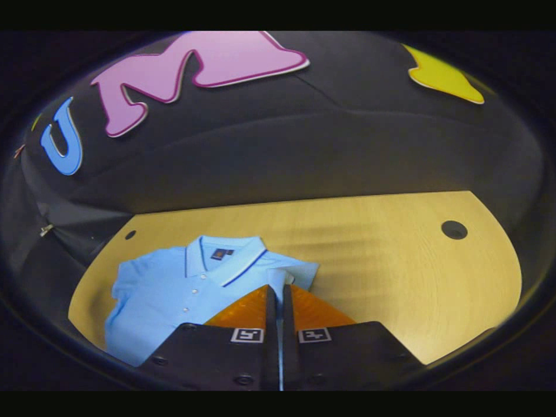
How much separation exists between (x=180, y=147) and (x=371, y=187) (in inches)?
15.23

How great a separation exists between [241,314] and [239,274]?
203 millimetres

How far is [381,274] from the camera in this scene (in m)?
0.23

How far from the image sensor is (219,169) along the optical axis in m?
0.36

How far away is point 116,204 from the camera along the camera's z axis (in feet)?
1.63

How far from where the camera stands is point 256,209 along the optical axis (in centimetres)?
44.0

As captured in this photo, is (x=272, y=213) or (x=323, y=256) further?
(x=272, y=213)

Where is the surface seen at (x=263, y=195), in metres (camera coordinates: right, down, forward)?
(-0.032, -0.034, 0.431)

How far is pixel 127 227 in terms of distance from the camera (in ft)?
1.85

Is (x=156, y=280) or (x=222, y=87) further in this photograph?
(x=156, y=280)

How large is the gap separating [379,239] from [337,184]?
0.15 meters

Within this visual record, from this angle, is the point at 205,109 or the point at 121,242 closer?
the point at 205,109

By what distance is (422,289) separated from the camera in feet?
0.60

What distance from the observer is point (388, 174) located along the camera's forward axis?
1.115ft

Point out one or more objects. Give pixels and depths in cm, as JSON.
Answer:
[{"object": "wooden table", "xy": [400, 272], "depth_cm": 21.8}, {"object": "light blue polo shirt", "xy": [176, 296], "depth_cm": 26.9}]

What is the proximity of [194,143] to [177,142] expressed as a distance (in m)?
0.03

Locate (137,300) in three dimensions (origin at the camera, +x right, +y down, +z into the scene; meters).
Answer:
(-0.278, 0.199, 0.264)

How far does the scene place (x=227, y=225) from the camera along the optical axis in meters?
0.42
